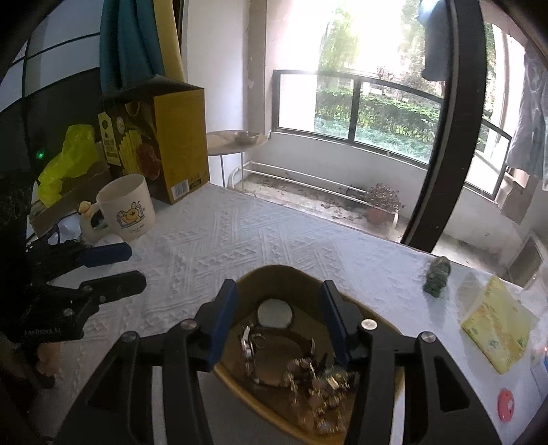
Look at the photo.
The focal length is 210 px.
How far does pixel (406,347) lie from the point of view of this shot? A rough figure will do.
6 centimetres
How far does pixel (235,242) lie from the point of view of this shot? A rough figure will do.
30 centimetres
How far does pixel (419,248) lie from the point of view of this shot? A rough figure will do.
39 centimetres
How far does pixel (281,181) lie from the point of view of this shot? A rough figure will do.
204 centimetres
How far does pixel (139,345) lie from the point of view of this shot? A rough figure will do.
6 centimetres
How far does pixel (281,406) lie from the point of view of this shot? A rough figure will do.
13 centimetres
